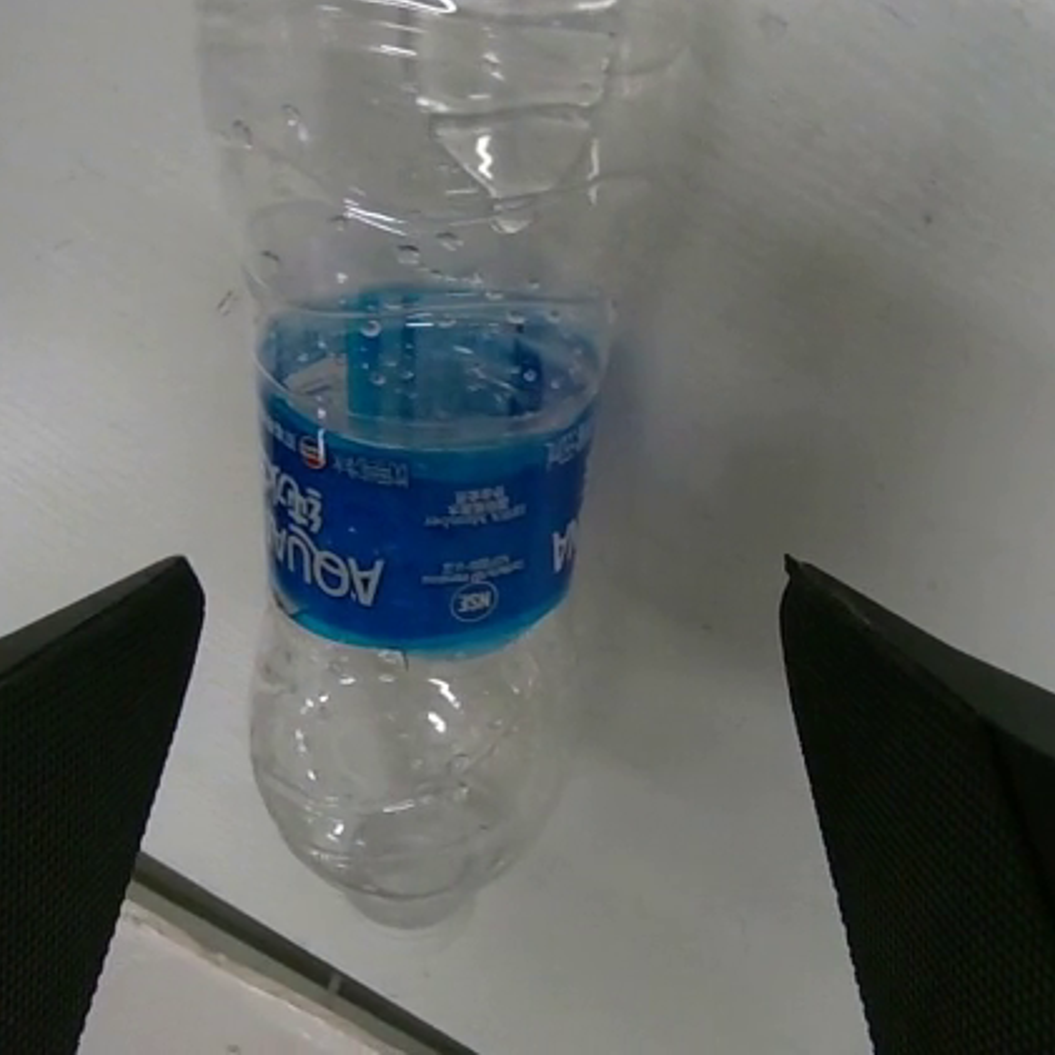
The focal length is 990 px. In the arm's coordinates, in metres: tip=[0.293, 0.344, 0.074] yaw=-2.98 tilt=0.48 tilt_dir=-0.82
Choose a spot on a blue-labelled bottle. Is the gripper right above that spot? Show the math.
Blue-labelled bottle: pixel (442, 33)
Spot straight below the gripper: (497, 561)
Gap right in the picture ≈ -0.028 m
Gap up in the picture ≈ 0.071 m
Picture right, in the arm's axes = (cos(yaw), sin(yaw)) = (cos(-2.98), sin(-2.98)) = (-0.987, -0.161)
Picture up, in the arm's axes = (-sin(yaw), cos(yaw)) = (0.161, -0.987)
Move = gap right * picture right + gap up * picture up = -0.028 * (-0.987, -0.161) + 0.071 * (0.161, -0.987) = (0.039, -0.066) m
New position = tip + move = (0.293, 0.344) + (0.039, -0.066) = (0.332, 0.278) m
Distance to move = sqrt(0.039^2 + (-0.066)^2) = 0.077 m
Lined up (within 0.02 m)? 0.077 >= 0.02, so no
